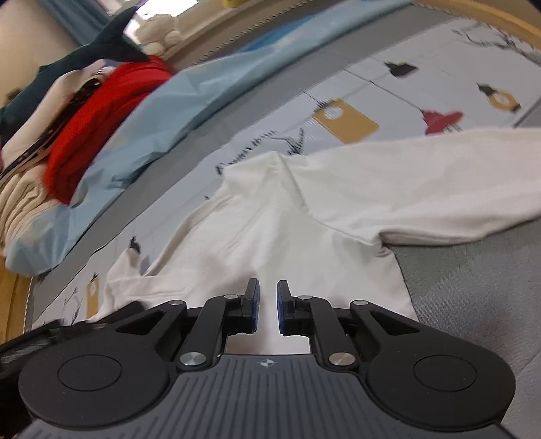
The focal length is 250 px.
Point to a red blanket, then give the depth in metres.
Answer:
(101,111), 0.543 metres

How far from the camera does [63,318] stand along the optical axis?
1.671ft

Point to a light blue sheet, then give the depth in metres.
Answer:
(189,101), 0.542 metres

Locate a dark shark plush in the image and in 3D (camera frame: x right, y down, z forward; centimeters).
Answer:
[101, 41], at (-54.8, -61.3, 52.2)

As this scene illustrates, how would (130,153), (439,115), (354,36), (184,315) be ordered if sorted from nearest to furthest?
(184,315), (439,115), (354,36), (130,153)

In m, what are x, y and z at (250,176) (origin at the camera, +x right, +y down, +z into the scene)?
(-0.026, -0.073, 0.362)

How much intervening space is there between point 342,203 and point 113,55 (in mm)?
896

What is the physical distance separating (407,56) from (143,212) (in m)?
0.634

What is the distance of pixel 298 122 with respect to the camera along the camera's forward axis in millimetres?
388

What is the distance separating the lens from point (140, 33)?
81.2cm

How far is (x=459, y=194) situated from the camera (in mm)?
207

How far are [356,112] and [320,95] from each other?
0.319 ft

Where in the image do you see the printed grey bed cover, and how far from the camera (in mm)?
(399, 84), 323 mm

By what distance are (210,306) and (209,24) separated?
1222mm

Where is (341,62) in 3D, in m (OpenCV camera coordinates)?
(0.151, -0.339, 0.428)

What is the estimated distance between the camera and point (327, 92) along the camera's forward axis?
0.395 metres

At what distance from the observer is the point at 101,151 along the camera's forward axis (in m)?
0.615

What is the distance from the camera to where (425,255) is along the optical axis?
0.205 metres

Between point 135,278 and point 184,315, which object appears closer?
point 184,315

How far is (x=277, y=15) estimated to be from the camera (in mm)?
868

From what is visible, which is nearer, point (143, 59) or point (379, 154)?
point (379, 154)

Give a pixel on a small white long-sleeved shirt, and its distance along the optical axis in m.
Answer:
(304, 216), 0.287 m
